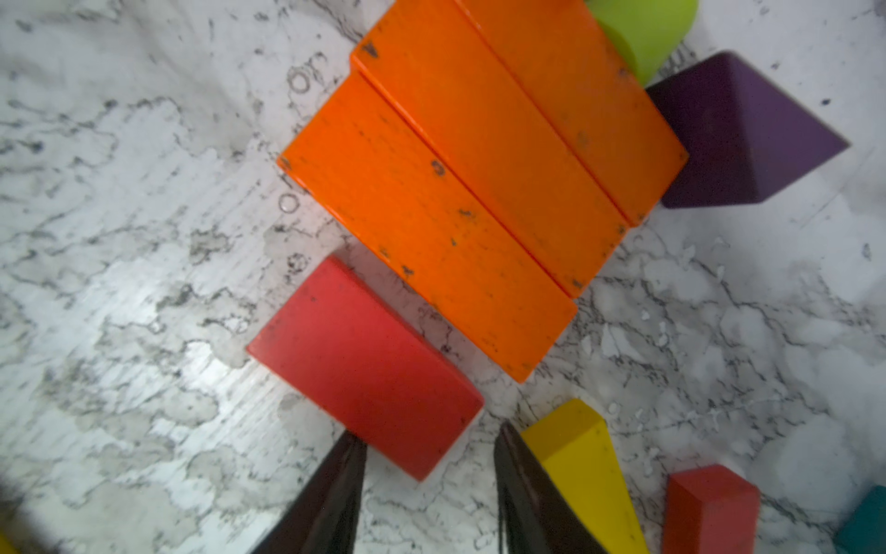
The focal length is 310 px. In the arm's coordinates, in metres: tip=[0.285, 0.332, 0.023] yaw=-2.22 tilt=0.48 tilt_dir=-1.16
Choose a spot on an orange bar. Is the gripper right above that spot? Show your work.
Orange bar: pixel (422, 56)
Going straight down, the gripper lands at: (434, 447)
Gap right in the picture ≈ -0.007 m
Gap up in the picture ≈ 0.100 m
Picture right, in the arm's axes = (cos(yaw), sin(yaw)) = (cos(-2.22), sin(-2.22)) = (-0.605, -0.797)
Picture up, in the arm's axes = (-sin(yaw), cos(yaw)) = (0.797, -0.605)
Move = gap right * picture right + gap up * picture up = -0.007 * (-0.605, -0.797) + 0.100 * (0.797, -0.605) = (0.084, -0.055) m
New position = tip + move = (0.285, 0.332) + (0.084, -0.055) = (0.369, 0.277) m
Length of the move = sqrt(0.084^2 + (-0.055)^2) = 0.100 m
Lined up (within 0.02 m)? 0.100 >= 0.02, so no
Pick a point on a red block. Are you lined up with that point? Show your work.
Red block: pixel (712, 512)
Going straight down, the gripper lands at: (434, 447)
Gap right in the picture ≈ 0.110 m
Gap up in the picture ≈ -0.037 m
Picture right, in the arm's axes = (cos(yaw), sin(yaw)) = (cos(-2.22), sin(-2.22)) = (-0.605, -0.797)
Picture up, in the arm's axes = (-sin(yaw), cos(yaw)) = (0.797, -0.605)
Move = gap right * picture right + gap up * picture up = 0.110 * (-0.605, -0.797) + (-0.037) * (0.797, -0.605) = (-0.096, -0.065) m
New position = tip + move = (0.285, 0.332) + (-0.096, -0.065) = (0.189, 0.267) m
Length of the move = sqrt((-0.096)^2 + (-0.065)^2) = 0.116 m
Lined up (within 0.02 m)? 0.116 >= 0.02, so no
